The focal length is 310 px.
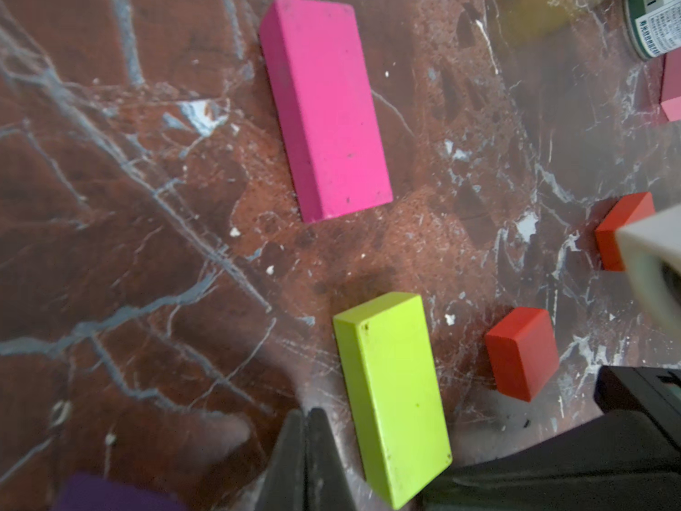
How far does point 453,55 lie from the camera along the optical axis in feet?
0.492

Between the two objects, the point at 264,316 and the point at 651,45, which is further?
the point at 651,45

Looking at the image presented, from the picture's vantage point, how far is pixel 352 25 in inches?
3.83

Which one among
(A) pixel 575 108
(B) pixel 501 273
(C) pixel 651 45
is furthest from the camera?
(C) pixel 651 45

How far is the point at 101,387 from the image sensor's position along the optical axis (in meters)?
0.069

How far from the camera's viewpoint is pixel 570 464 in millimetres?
111

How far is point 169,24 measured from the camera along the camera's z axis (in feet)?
0.262

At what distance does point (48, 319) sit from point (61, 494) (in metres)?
0.035

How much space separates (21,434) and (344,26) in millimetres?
131

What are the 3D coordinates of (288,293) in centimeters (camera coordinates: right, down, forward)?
(-1.8, 1.1, 9.8)

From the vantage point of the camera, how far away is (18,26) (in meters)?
0.062

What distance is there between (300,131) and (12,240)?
7.4 cm

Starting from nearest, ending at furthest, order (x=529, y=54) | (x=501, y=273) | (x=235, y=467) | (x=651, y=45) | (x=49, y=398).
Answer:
(x=49, y=398), (x=235, y=467), (x=501, y=273), (x=529, y=54), (x=651, y=45)

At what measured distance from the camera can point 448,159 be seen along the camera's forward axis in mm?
146

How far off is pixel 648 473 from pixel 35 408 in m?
0.169

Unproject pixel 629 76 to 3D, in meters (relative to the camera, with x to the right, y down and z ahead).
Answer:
(0.231, -0.136, 0.276)

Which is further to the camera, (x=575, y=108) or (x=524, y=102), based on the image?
(x=575, y=108)

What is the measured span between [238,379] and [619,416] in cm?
13.3

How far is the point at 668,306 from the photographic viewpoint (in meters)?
0.095

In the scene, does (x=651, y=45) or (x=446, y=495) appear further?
(x=651, y=45)

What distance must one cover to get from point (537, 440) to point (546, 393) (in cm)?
2.4

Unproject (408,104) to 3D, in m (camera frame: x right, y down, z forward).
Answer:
(0.027, -0.059, 0.132)

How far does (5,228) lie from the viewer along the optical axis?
6.0 centimetres
